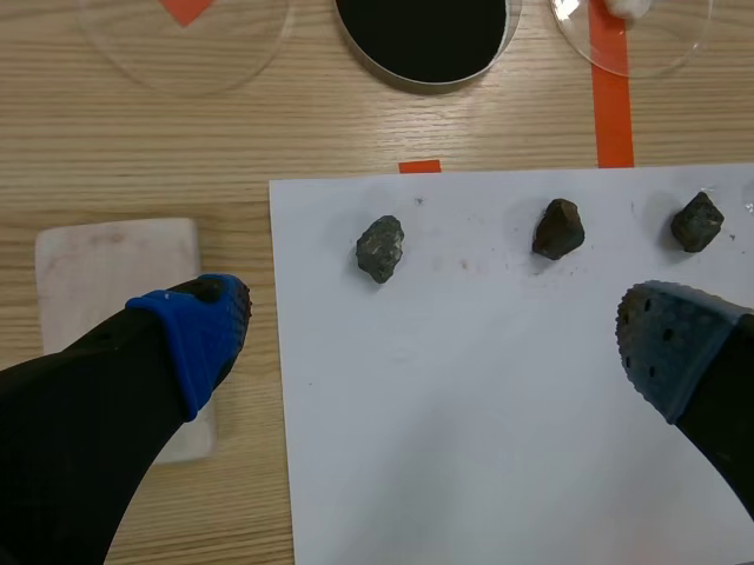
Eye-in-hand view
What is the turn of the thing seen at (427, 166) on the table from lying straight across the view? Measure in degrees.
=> about 2 deg
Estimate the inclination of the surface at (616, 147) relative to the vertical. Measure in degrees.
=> about 90 deg
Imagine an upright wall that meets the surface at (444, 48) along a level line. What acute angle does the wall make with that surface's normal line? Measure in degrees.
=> about 4 deg
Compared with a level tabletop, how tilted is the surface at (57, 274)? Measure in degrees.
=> about 2 deg
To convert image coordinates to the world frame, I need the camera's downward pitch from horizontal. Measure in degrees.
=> about 82 deg
